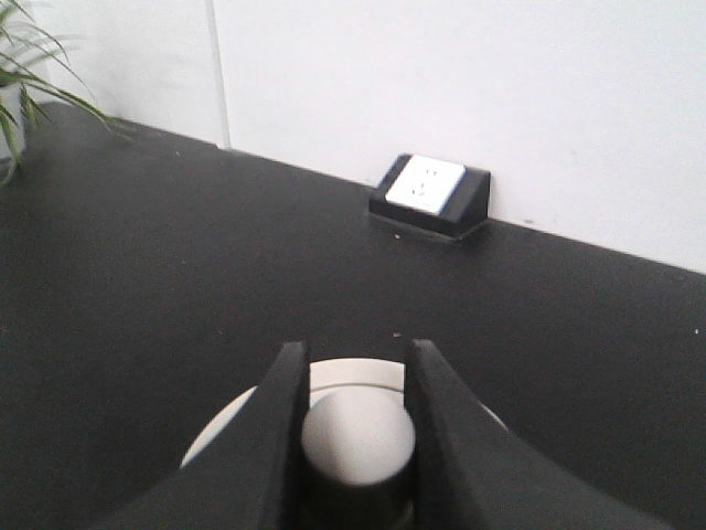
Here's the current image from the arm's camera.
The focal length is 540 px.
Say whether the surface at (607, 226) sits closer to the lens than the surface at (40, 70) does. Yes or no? yes
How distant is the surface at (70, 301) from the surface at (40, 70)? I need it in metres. 0.994 m
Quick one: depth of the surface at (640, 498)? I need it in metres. 0.371 m
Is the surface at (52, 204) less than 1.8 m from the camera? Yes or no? yes
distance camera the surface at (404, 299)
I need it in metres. 0.591 m
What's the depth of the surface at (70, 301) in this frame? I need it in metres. 0.603 m
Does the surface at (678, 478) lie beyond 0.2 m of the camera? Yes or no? yes
